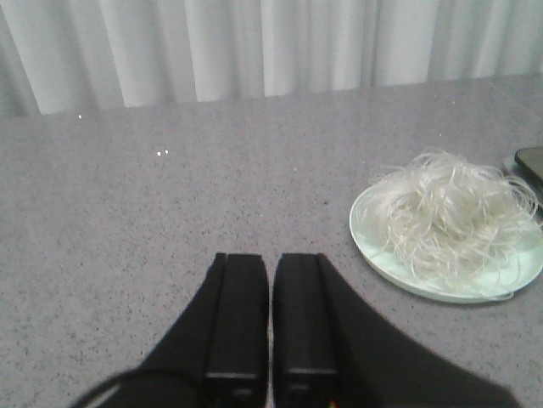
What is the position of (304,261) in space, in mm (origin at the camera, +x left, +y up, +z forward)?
(-9, -21, 112)

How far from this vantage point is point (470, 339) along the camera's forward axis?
0.340 metres

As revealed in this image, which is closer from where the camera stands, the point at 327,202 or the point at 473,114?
the point at 327,202

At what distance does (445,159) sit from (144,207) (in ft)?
1.135

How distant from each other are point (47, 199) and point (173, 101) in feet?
1.049

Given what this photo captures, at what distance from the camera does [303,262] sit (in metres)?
0.112

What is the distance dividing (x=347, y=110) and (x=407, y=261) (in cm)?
38.1

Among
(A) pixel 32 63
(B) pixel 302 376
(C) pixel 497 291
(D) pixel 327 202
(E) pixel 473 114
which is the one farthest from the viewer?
(A) pixel 32 63

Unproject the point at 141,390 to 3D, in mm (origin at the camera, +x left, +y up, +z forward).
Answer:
(20, -31, 63)

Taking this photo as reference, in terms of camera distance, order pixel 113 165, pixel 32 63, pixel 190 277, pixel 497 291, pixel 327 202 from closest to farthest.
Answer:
pixel 497 291
pixel 190 277
pixel 327 202
pixel 113 165
pixel 32 63

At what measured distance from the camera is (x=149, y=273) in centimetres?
42.4

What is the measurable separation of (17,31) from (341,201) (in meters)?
0.594

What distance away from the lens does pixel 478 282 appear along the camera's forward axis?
1.185 feet

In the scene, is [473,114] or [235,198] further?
[473,114]

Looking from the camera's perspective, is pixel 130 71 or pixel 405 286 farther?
pixel 130 71

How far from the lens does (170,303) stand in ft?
1.282

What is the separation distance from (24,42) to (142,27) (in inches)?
7.64

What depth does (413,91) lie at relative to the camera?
750mm

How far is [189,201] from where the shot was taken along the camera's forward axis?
0.518 meters

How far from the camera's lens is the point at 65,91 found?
75.9 centimetres

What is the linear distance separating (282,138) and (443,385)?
22.96 inches

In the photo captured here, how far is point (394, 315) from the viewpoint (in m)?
0.363

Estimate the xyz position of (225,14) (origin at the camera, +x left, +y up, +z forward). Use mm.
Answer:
(79, 286, 703)
